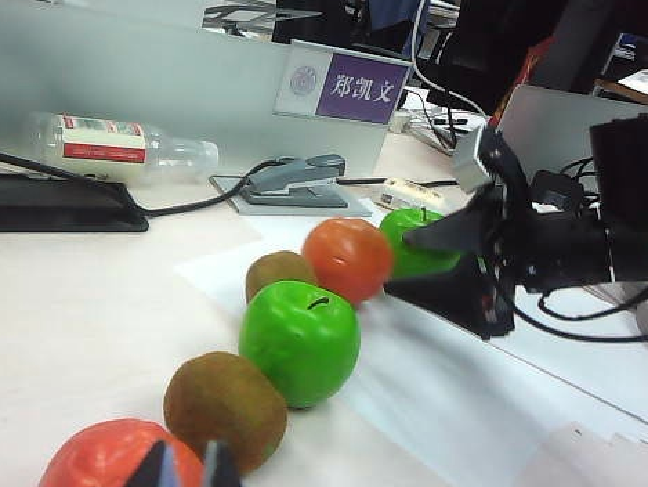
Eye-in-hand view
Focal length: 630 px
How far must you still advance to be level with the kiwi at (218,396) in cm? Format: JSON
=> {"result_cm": 18.3}
